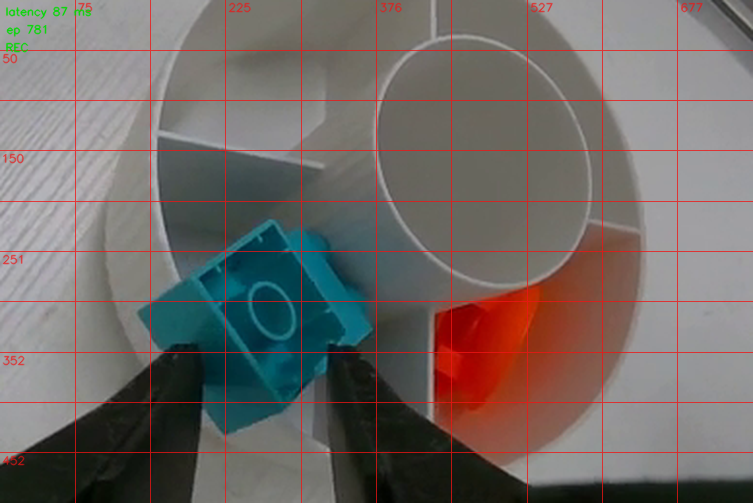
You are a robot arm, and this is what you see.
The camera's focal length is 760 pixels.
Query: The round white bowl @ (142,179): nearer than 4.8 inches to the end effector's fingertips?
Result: Yes
